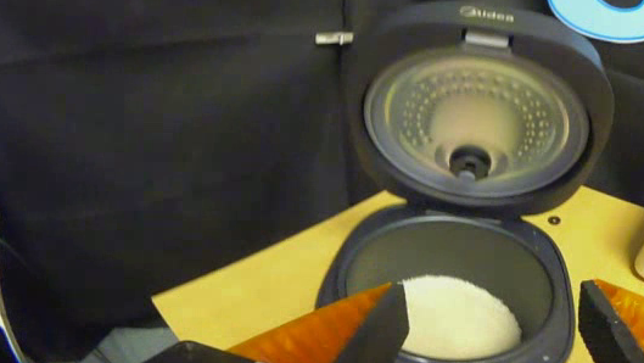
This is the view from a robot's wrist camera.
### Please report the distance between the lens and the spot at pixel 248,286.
about 21.1 in

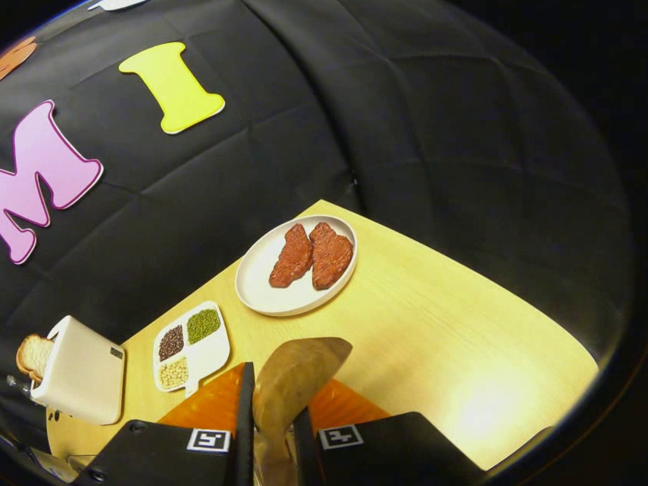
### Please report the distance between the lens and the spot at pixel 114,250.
about 15.5 in

